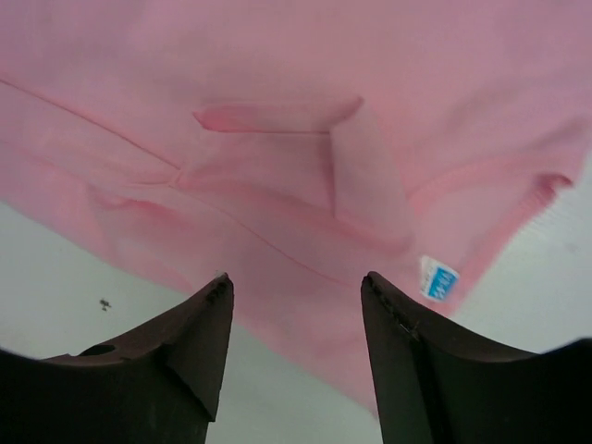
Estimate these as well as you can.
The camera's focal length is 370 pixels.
Determine whether the spot at pixel (476, 159) is positioned at a distance of less than 10 centimetres from the camera.
[1] Yes
[2] No
2

what is distance of the small blue label seen at (439, 277) to the camera
[1] 24.3 centimetres
[2] 40.3 centimetres
[3] 8.9 centimetres
[4] 14.7 centimetres
1

Please tell me the depth of the spot at pixel (371, 400) as seen from the camera.
[1] 26.9 centimetres
[2] 18.9 centimetres
1

